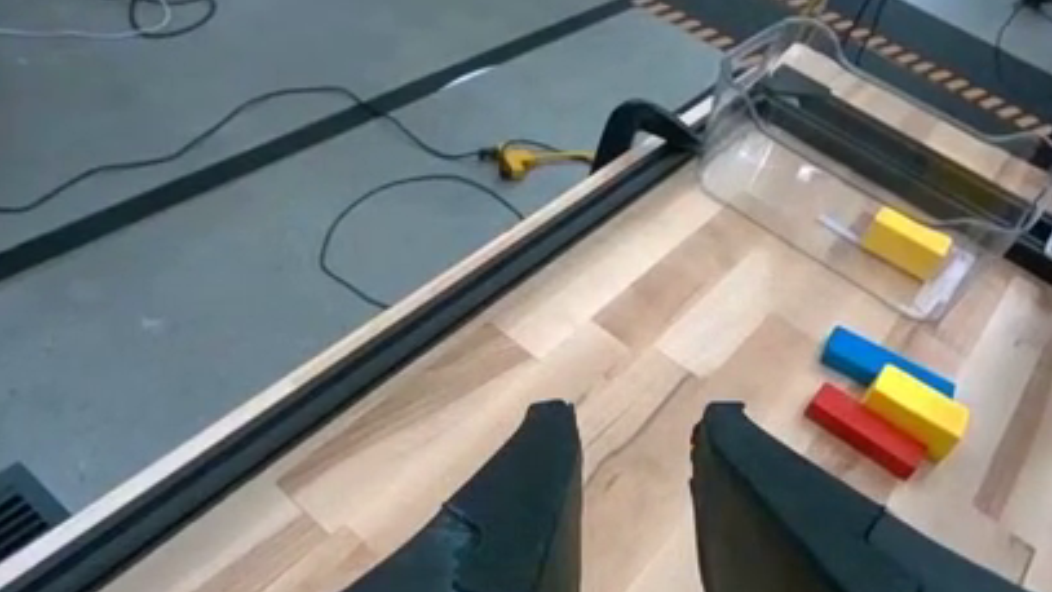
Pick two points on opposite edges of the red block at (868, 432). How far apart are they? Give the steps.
Physical size ≈ 7.4 cm
Opposite edges: (814, 396), (915, 464)
Size in pixels = sqrt((915 - 814)^2 + (464 - 396)^2) = 122 px
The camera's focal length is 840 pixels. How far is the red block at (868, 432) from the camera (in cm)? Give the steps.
Distance from the camera = focal length * physical size / size in pixels = 840 * 7.4 / 122 = 51.0 cm
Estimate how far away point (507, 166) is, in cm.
205.9
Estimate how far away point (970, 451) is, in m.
0.557
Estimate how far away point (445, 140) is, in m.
2.119
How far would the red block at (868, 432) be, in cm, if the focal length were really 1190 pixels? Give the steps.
Distance from the camera = focal length * physical size / size in pixels = 1190 * 7.4 / 122 = 72.2 cm
